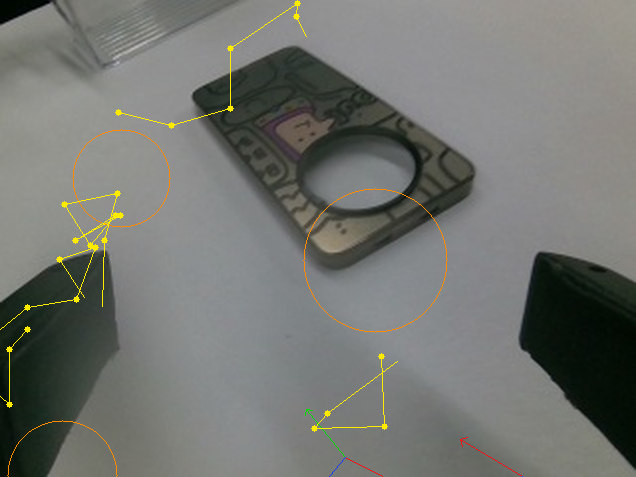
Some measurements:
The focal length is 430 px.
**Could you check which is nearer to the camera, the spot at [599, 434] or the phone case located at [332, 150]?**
spot at [599, 434]

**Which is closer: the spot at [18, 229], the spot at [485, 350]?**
spot at [485, 350]

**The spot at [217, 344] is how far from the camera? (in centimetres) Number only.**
16.3

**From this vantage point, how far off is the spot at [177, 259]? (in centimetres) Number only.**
19.2

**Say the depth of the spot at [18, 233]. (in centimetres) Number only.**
21.9

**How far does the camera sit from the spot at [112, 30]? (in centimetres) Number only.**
31.7

